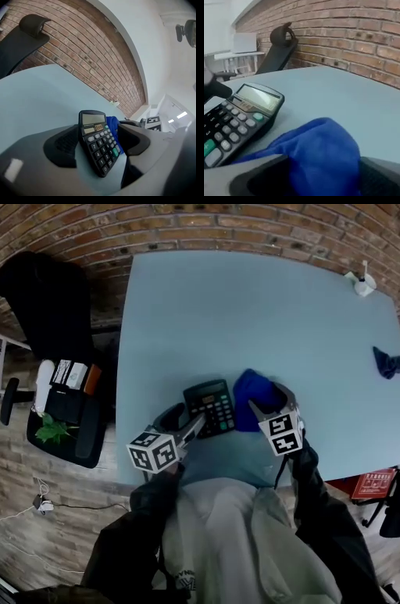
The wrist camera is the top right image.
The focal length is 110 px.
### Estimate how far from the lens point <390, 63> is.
Around 37.9 centimetres.

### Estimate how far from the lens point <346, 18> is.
Around 48.5 centimetres.

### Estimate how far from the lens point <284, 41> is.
Around 66.3 centimetres.

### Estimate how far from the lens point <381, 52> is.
Around 39.7 centimetres.

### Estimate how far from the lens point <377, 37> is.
Around 39.2 centimetres.

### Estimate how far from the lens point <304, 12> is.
Around 69.7 centimetres.

